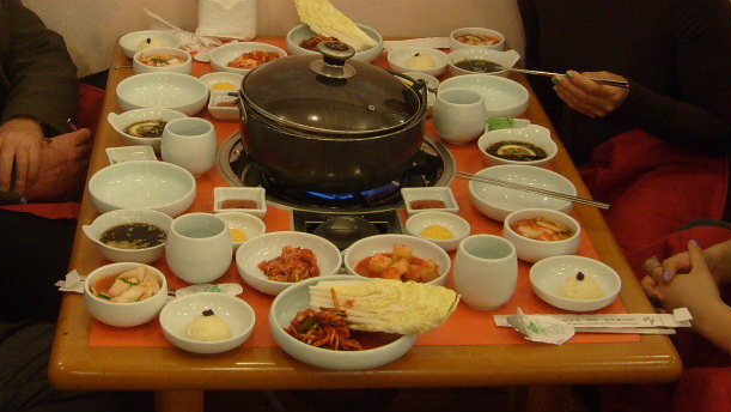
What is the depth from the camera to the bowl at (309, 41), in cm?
224.5
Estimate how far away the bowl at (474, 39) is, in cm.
228.2
